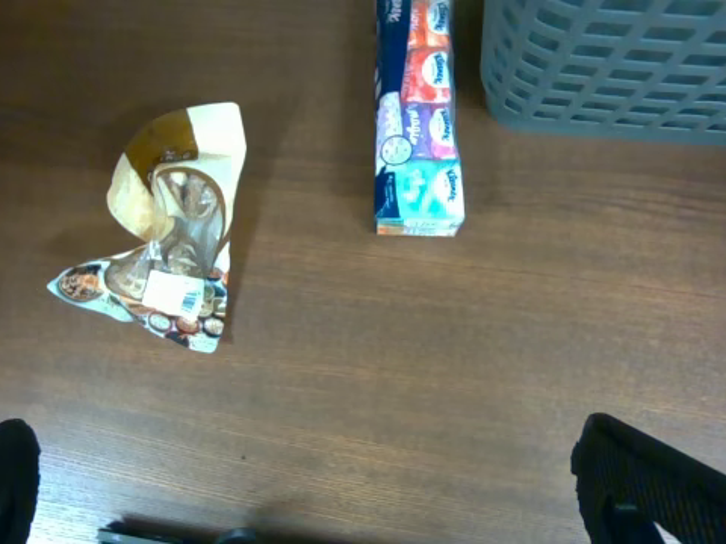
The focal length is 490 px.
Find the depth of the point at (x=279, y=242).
0.456 m
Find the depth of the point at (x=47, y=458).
0.412 m
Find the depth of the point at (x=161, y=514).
0.401 m
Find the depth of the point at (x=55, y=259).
0.456 m
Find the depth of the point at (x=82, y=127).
0.490 m
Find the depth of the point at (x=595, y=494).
0.092 m
